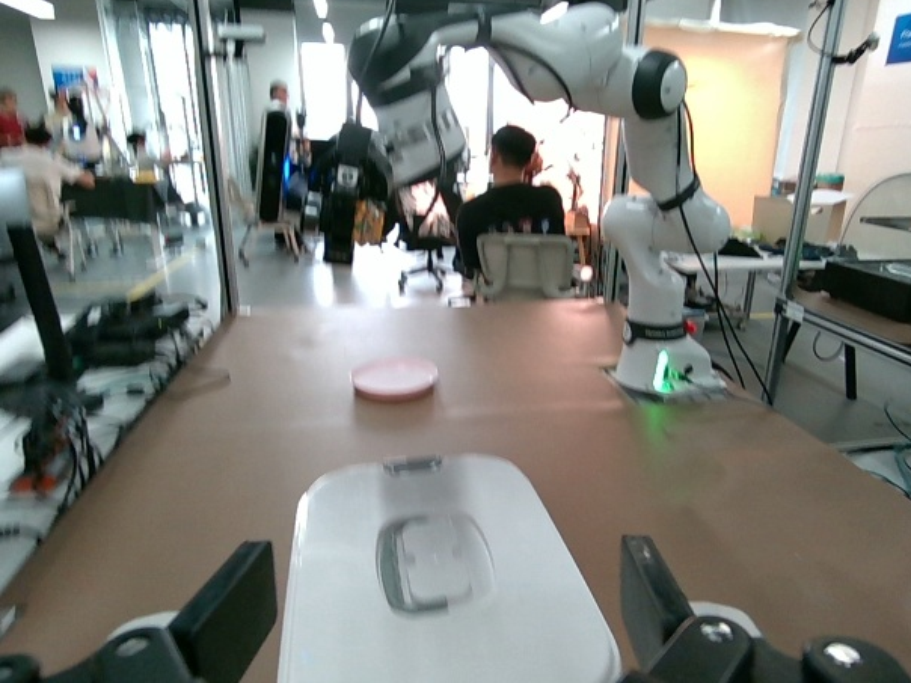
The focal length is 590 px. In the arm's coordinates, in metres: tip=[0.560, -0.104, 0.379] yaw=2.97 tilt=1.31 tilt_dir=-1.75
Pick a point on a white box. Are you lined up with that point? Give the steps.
White box: pixel (454, 624)
Going straight down, the gripper lands: below the image
Offset right in the image: about -0.010 m
Offset up in the image: about 0.207 m
Image right, in the arm's axes = (cos(yaw), sin(yaw)) = (cos(2.97), sin(2.97)) = (-0.985, 0.171)
Image up, in the arm's axes = (-sin(yaw), cos(yaw)) = (-0.171, -0.985)
Move = offset right * image right + offset up * image up = -0.010 * (-0.985, 0.171) + 0.207 * (-0.171, -0.985) = (-0.026, -0.206) m
New position = tip + move = (0.560, -0.104) + (-0.026, -0.206) = (0.534, -0.310) m
Length of the move = sqrt((-0.026)^2 + (-0.206)^2) = 0.208 m
Lined up (within 0.02 m)? 0.208 >= 0.02, so no
